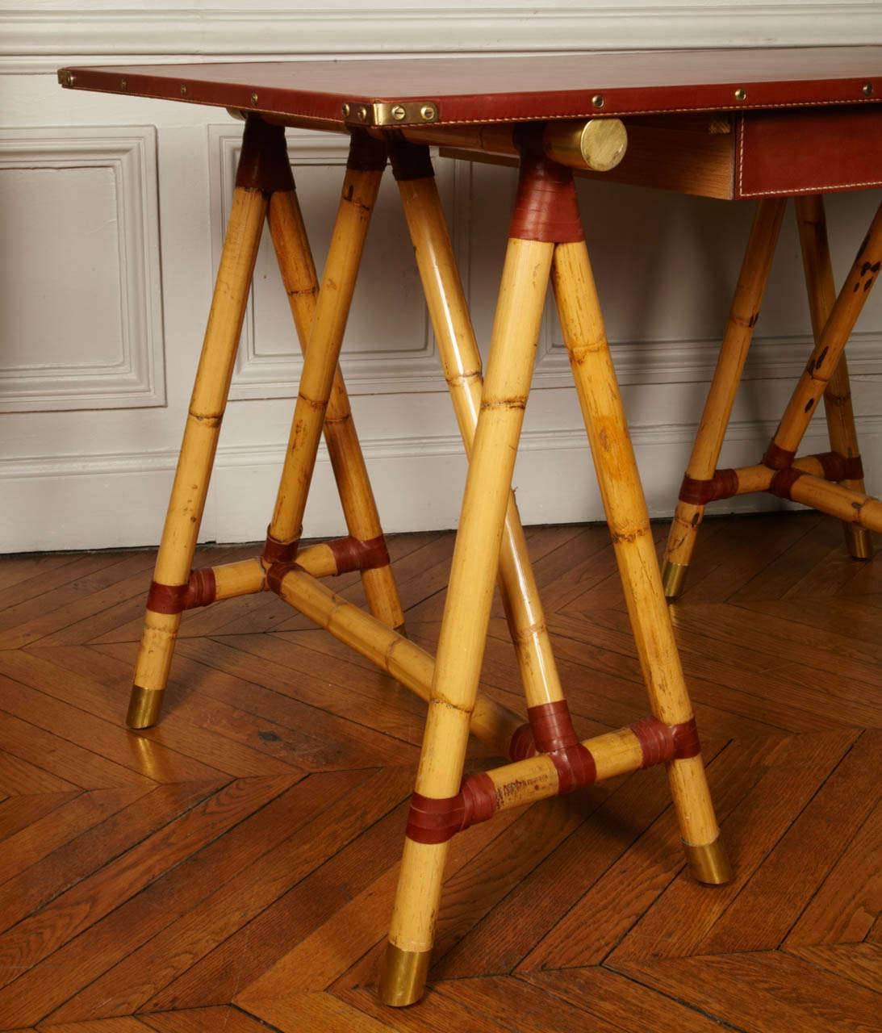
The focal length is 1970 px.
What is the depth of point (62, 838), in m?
1.827
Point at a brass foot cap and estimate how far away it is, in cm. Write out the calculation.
Position in the image: (403, 975)
Edges: (394, 1007), (410, 951)
Span in pixels = √((410 − 394)² + (1007 − 951)²) = 58 px
Physical span ≈ 4.8 cm
Distance from the camera = focal length × physical span / span in pixels = 1970 × 4.8 / 58 = 163.0 cm
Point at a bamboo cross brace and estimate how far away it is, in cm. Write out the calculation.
Position in the image: (552, 775)
Edges: (409, 825), (694, 727)
Span in pixels = √((694 − 409)² + (825 − 727)²) = 301 px
Physical span ≈ 25.8 cm
Distance from the camera = focal length × physical span / span in pixels = 1970 × 25.8 / 301 = 168.9 cm
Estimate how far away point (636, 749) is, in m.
1.721
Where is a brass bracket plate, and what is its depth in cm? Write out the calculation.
Position in the image: (390, 113)
Edges: (343, 114), (437, 111)
Span in pixels = √((437 − 343)² + (114 − 111)²) = 94 px
Physical span ≈ 6.7 cm
Distance from the camera = focal length × physical span / span in pixels = 1970 × 6.7 / 94 = 140.4 cm
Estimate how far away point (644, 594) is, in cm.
169.5
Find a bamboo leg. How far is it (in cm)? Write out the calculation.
Position in the image: (467, 608)
Edges: (399, 1004), (528, 180)
Span in pixels = √((528 − 399)² + (1004 − 180)²) = 834 px
Physical span ≈ 67.5 cm
Distance from the camera = focal length × physical span / span in pixels = 1970 × 67.5 / 834 = 159.4 cm
